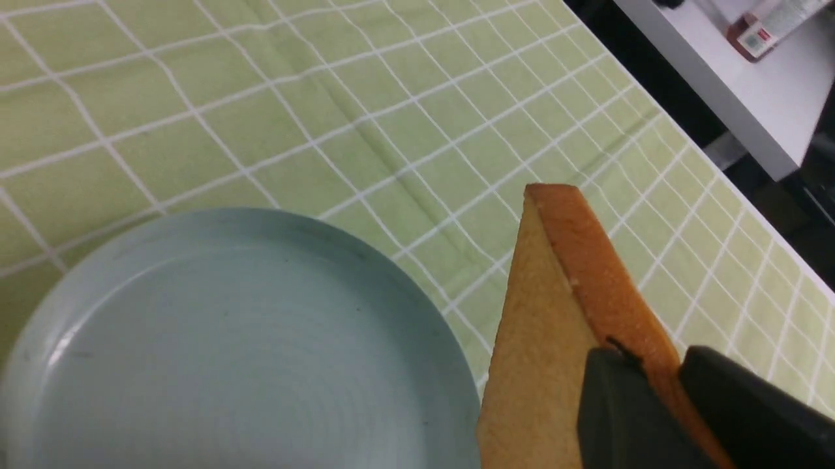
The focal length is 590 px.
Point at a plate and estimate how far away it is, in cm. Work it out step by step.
Location: (236, 344)
Opposite edges: (19, 338), (455, 339)
Apparent size = sqrt((455 - 19)^2 + (339 - 338)^2) = 436 px
Actual size: about 18.7 cm
Distance from the camera = focal length * actual size / apparent size = 590 * 18.7 / 436 = 25.3 cm
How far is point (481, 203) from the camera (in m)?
0.43
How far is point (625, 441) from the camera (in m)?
0.08
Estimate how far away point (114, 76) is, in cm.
32.0
